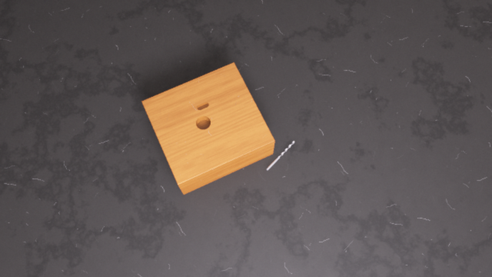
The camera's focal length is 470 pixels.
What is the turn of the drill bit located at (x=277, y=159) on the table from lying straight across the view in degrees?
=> 46
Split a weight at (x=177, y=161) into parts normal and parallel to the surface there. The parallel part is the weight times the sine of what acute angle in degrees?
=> 0
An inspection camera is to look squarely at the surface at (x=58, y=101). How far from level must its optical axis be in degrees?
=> 90
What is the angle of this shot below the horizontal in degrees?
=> 70
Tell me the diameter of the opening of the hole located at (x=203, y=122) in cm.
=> 2
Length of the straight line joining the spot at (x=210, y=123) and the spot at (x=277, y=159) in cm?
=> 10
